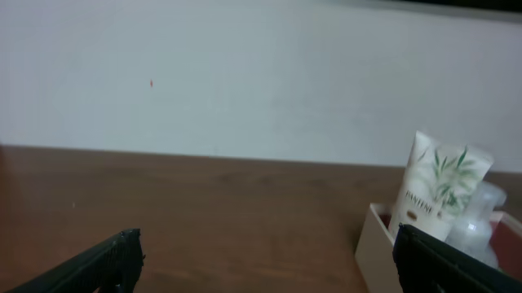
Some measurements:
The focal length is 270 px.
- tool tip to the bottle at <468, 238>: 27.3 cm
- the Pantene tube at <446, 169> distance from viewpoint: 24.6 cm
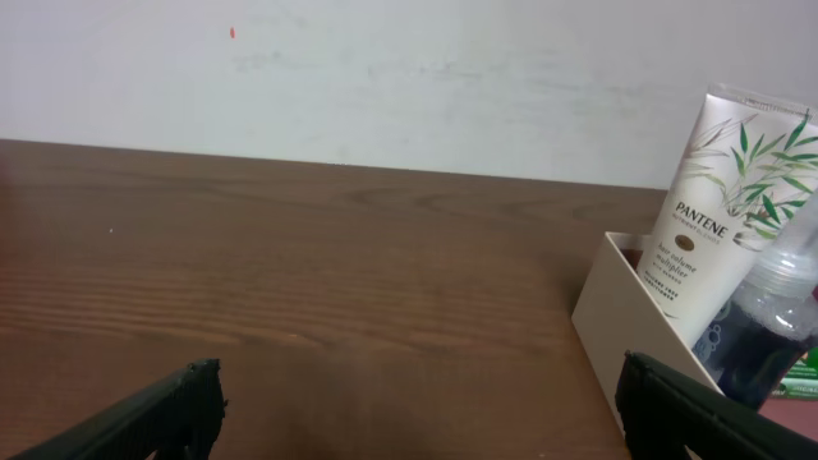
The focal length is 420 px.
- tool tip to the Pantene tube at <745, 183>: 22.3 cm
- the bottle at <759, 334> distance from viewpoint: 24.1 cm
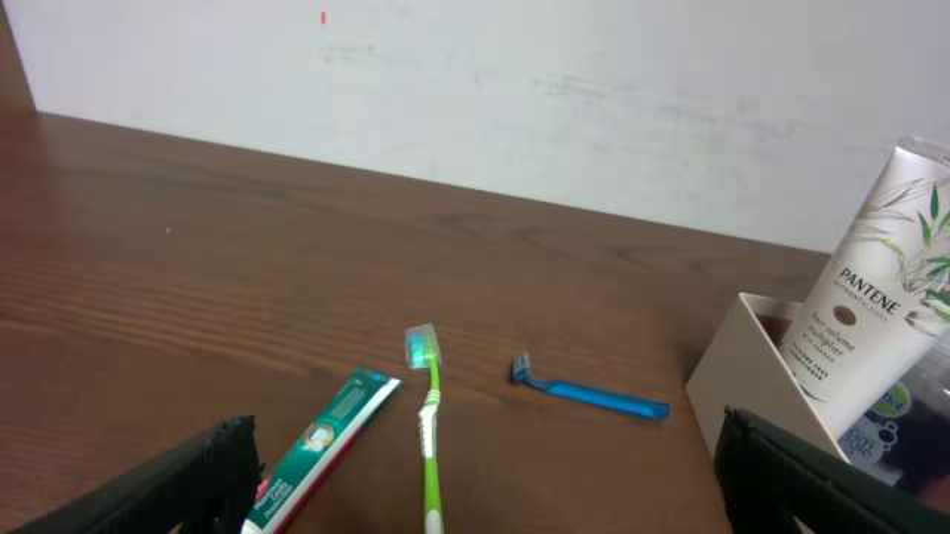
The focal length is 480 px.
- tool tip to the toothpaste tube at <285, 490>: 17.5 cm
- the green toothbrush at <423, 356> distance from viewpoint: 33.2 cm
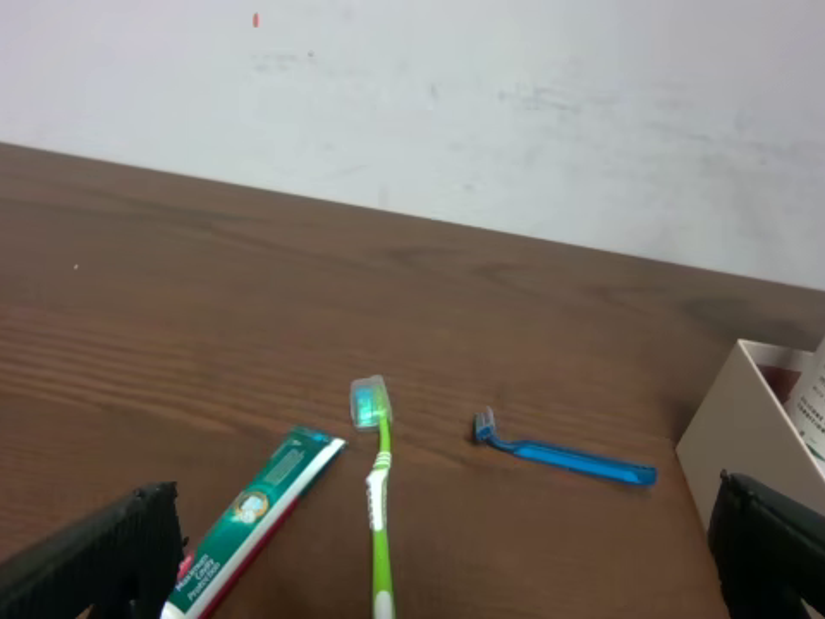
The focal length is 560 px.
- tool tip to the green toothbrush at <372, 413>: 24.0 cm
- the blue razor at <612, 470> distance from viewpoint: 33.0 cm
